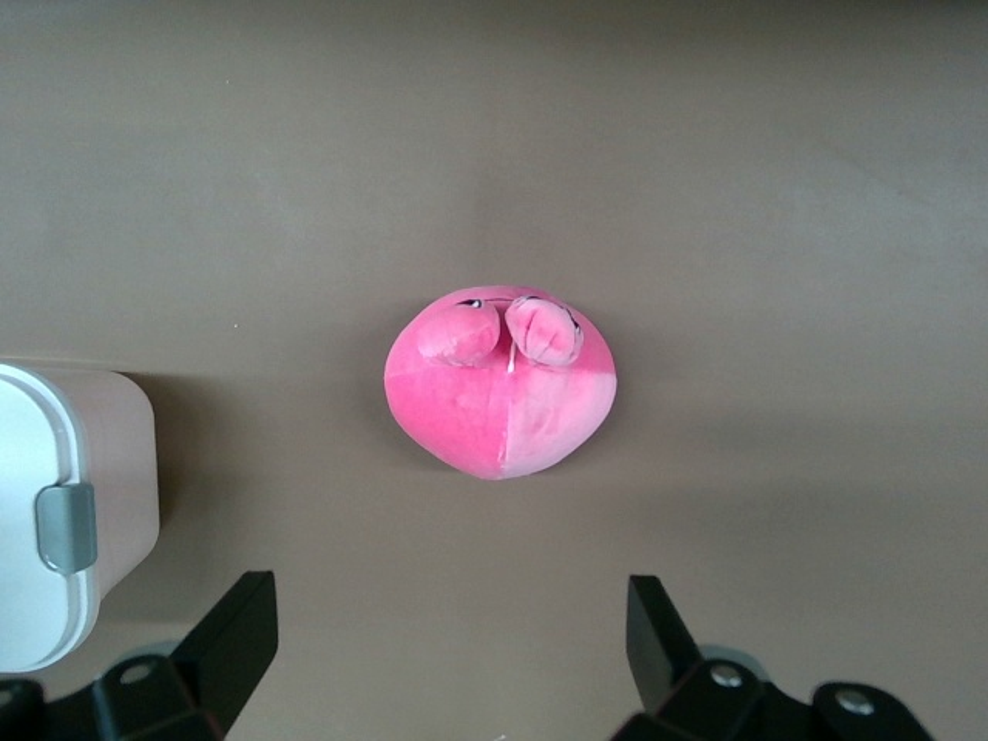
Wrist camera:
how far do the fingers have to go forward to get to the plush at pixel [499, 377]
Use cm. about 26.2 centimeters
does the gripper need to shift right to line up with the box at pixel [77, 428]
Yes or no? no
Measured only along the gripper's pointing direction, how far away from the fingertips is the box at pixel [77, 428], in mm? about 275 millimeters
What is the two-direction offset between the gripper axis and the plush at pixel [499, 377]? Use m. right: 0.014 meters / up: 0.026 meters
